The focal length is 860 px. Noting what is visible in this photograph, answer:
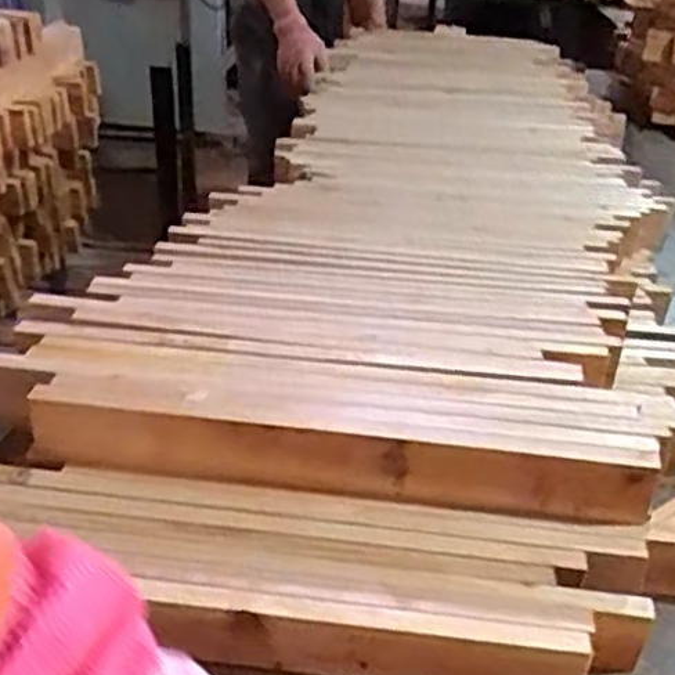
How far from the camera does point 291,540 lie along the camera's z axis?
0.636 metres

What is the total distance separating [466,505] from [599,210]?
0.607m

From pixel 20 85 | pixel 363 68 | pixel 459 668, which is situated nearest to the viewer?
pixel 459 668

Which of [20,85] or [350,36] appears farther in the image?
[350,36]

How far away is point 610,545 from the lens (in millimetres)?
645

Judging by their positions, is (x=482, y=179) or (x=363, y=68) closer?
(x=482, y=179)

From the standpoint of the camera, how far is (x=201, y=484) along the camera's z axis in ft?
2.215

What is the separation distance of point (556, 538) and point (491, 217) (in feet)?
1.902

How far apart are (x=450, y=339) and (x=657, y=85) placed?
138.1cm

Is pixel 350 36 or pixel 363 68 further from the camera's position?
pixel 350 36

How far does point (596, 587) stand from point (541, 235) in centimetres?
54.9

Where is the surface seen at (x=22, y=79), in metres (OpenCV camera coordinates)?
(-0.513, -0.421, 1.401)

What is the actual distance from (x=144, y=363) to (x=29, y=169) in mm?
884

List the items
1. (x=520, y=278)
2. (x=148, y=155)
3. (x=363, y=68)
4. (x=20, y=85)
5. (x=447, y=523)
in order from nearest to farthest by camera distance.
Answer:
(x=447, y=523), (x=520, y=278), (x=20, y=85), (x=363, y=68), (x=148, y=155)

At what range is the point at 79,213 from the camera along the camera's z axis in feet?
5.789

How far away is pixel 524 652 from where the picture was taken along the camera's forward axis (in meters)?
0.566

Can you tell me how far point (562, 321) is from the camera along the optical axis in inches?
33.07

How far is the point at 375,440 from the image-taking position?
2.155 ft

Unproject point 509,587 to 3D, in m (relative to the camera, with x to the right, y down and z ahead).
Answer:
(0.123, 0.178, 0.609)

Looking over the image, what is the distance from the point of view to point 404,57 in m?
2.069

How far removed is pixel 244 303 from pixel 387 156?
574 mm

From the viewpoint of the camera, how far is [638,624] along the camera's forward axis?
1.962 feet

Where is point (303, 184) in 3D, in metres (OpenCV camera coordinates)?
(-0.046, -0.205, 1.151)
